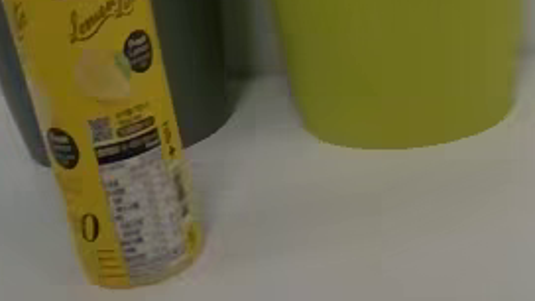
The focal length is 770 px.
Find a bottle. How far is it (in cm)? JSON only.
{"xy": [79, 12], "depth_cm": 32.8}
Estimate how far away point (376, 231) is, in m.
0.414
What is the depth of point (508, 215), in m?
0.412
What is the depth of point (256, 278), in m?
0.384
